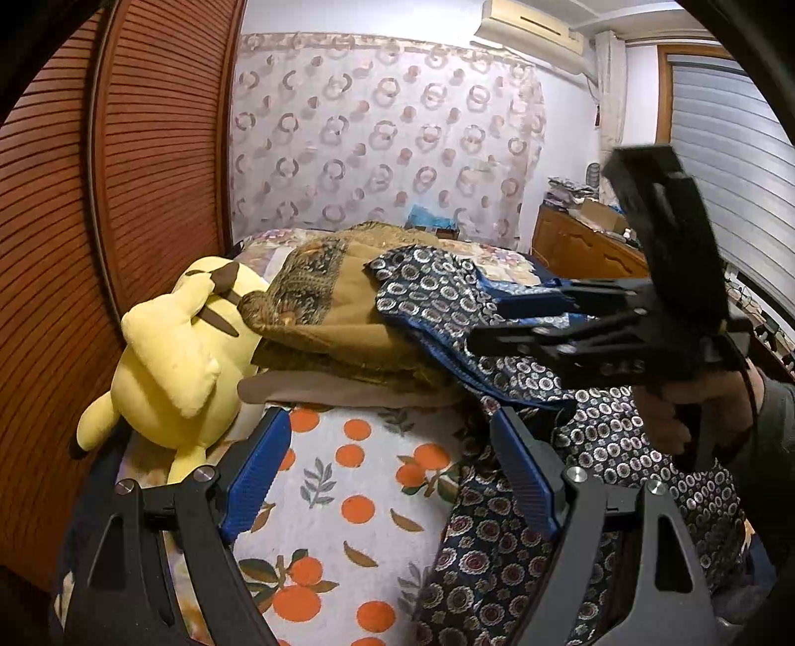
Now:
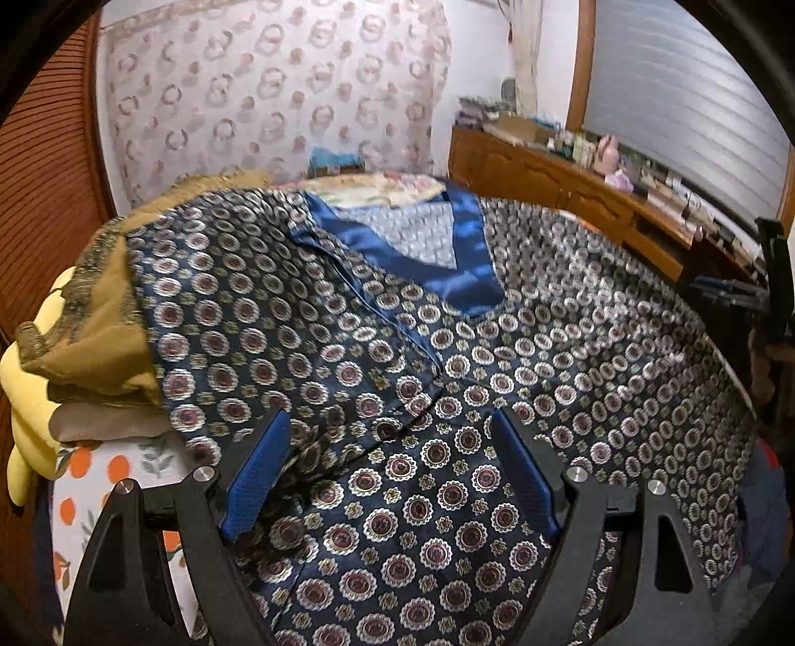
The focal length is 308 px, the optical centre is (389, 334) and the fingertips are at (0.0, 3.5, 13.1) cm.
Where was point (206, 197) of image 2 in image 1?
[419, 248]
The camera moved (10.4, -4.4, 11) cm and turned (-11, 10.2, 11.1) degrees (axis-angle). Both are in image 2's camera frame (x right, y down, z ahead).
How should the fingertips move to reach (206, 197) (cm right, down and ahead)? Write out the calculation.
Match in image 1: (419, 248)
Lens distortion: too large to triangulate
Depth ≈ 20.3 cm
Right of the camera ≈ -15.1 cm
Down from the camera ≈ -11.4 cm
From the fingertips = (right, down, depth) - fingertips = (-15.1, -11.4, 20.3) - (0.0, 3.5, 13.1) = (-15.1, -14.9, 7.2) cm
If I closed now, would that point be between the fingertips? no
